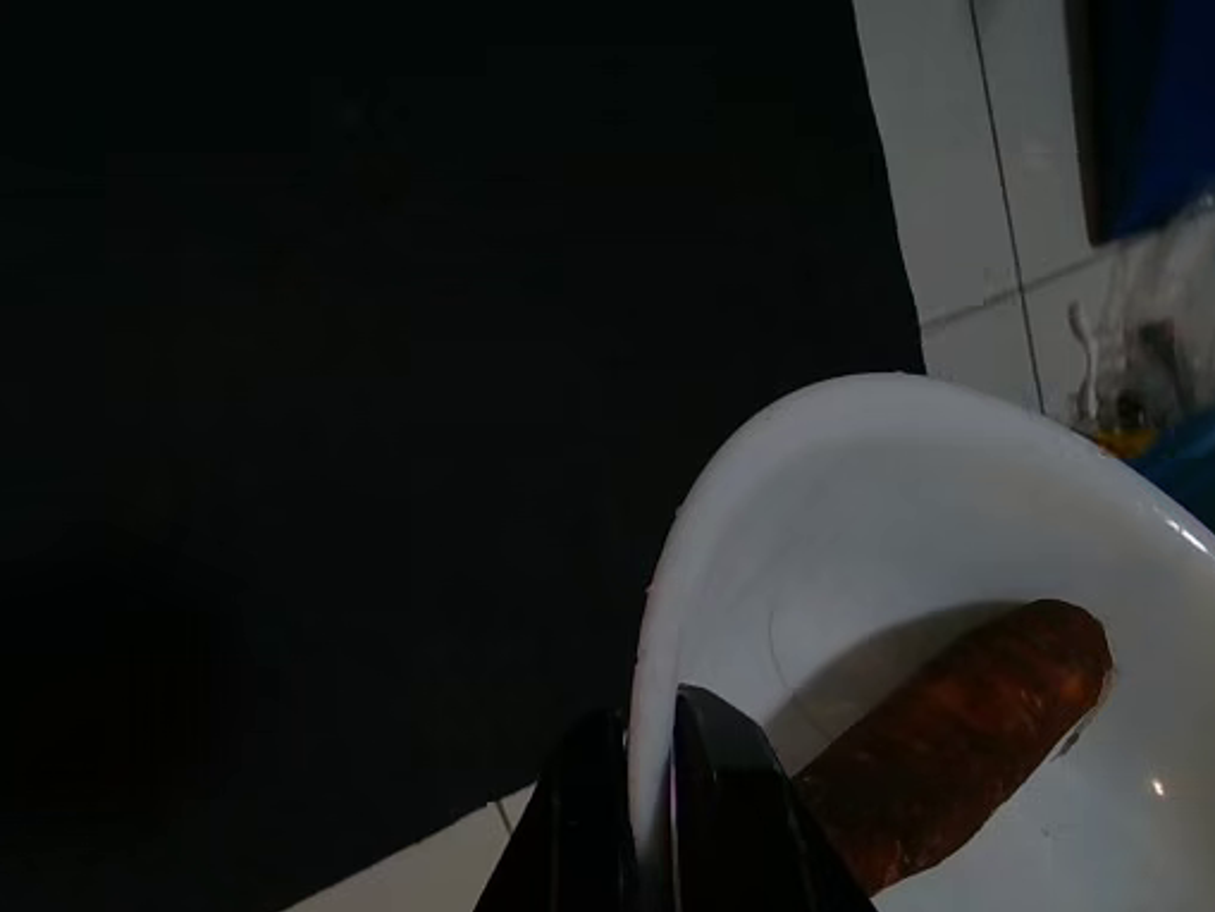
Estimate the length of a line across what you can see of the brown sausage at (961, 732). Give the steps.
True size ≈ 2.1 cm
Endpoints: (915, 677), (1011, 792)
Apparent size = √((1011 − 915)² + (792 − 677)²) = 150 px
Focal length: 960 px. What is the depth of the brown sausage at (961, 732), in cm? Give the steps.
Distance = focal length × true size / apparent size = 960 × 2.1 / 150 = 13.4 cm
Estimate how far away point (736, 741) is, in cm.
8.9
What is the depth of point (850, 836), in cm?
12.2
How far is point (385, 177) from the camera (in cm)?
56.0
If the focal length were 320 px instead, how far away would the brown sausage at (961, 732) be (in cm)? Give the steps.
Distance = focal length × true size / apparent size = 320 × 2.1 / 150 = 4.5 cm
